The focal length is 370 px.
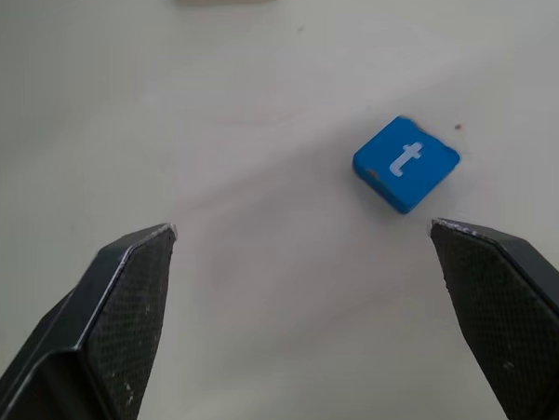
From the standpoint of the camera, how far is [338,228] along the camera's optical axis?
5.62 inches

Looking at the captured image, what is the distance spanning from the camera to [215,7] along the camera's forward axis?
19.4 centimetres

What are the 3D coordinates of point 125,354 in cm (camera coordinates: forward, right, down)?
(6.7, -2.9, 2.7)

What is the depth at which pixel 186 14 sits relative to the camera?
0.625 feet

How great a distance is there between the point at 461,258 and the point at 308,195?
7.3cm

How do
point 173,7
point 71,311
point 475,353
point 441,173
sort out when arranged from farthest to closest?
point 173,7
point 441,173
point 475,353
point 71,311

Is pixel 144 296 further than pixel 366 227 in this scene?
No

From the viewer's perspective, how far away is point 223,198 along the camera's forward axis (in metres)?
0.147

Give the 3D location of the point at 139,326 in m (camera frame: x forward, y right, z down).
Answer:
(0.073, -0.028, 0.024)

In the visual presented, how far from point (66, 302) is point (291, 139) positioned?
118 millimetres

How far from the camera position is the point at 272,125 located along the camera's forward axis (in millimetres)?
164

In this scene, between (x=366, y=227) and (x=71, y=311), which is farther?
(x=366, y=227)

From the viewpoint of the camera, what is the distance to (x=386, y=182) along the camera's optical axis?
0.462 ft

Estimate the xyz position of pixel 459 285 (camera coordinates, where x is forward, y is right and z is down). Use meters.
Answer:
(0.089, 0.043, 0.018)

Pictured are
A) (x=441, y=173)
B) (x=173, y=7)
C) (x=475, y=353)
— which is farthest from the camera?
(x=173, y=7)

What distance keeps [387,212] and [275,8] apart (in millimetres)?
127

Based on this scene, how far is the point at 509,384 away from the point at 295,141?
11.6cm

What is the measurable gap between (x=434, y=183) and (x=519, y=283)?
0.246ft

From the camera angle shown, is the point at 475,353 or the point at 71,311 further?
the point at 475,353

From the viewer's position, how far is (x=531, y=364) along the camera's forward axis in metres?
0.064

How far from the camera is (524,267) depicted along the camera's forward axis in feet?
0.226

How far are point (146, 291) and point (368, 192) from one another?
3.90 inches

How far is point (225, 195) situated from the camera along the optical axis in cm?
14.8
